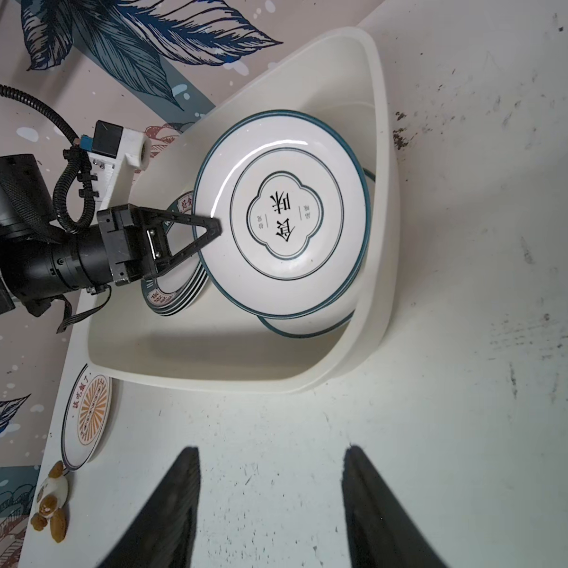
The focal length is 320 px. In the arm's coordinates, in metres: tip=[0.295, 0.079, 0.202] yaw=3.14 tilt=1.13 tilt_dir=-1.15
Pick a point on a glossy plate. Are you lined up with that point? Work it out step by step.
Glossy plate: at (279, 180)
Going straight down, the gripper lands at: (449, 461)
Offset right in the picture: about -0.078 m
Offset up in the picture: about 0.240 m
Picture right, in the arm's axes = (cos(yaw), sin(yaw)) = (cos(3.14), sin(3.14)) = (-1.000, 0.002)
Picture up, in the arm's axes = (-sin(yaw), cos(yaw)) = (-0.002, -1.000)
Move = offset right * picture right + offset up * picture up = -0.078 * (-1.000, 0.002) + 0.240 * (-0.002, -1.000) = (0.078, -0.240) m
Target = tip + move = (0.295, 0.079) + (0.078, -0.240) = (0.373, -0.161) m
Length of the move = sqrt(0.078^2 + (-0.240)^2) = 0.252 m
Lined up (within 0.02 m)? 0.252 >= 0.02, so no
